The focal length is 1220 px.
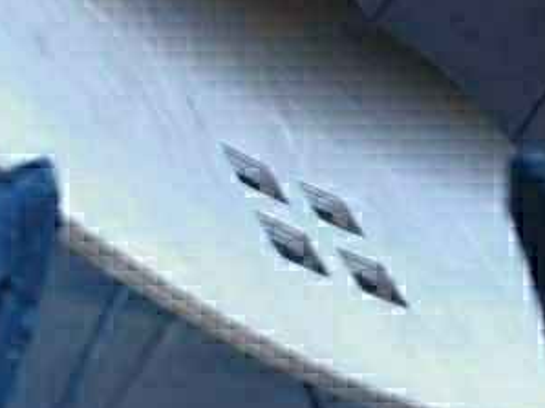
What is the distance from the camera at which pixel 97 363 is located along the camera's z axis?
1.30 m

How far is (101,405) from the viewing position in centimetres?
133.3

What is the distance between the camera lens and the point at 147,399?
53.50 inches

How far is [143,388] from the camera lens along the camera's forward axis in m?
1.35
